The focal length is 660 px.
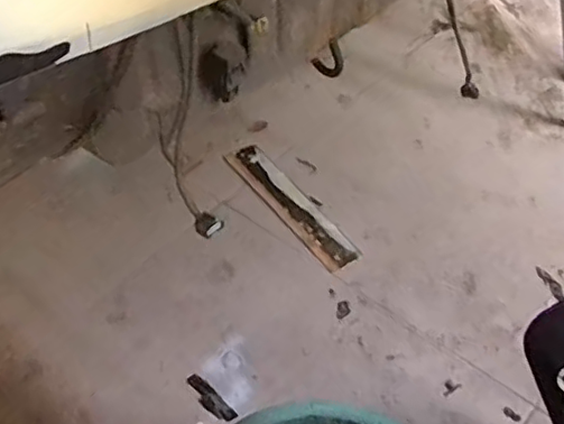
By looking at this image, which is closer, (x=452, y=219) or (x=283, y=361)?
(x=283, y=361)

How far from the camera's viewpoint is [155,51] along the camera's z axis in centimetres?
61.1

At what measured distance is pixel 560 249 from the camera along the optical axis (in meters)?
1.07

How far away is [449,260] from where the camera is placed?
41.79 inches

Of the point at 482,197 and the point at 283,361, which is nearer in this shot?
the point at 283,361

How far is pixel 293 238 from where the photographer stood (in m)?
1.08

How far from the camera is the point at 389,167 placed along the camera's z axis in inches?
47.30

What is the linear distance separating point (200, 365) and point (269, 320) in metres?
0.13

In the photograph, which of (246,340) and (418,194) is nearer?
(246,340)

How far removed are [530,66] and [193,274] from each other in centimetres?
88.2

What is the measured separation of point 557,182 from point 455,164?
188 mm

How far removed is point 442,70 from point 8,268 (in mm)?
940

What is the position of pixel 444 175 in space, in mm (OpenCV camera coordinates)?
(297, -67, 1195)

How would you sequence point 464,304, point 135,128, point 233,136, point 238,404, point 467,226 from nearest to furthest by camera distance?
1. point 135,128
2. point 238,404
3. point 464,304
4. point 467,226
5. point 233,136

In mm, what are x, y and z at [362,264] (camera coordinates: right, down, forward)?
(130, 84, 1059)

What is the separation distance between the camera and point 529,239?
1090 millimetres

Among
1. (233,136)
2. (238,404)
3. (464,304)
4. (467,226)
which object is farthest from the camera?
(233,136)

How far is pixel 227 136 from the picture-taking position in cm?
125.1

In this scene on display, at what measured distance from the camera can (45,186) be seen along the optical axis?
113.4 centimetres

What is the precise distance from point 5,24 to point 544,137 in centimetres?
113.9

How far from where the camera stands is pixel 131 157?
667mm

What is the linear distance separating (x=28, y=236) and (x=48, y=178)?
0.13m

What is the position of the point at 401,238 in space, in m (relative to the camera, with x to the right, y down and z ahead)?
(0.200, 0.044, 1.091)
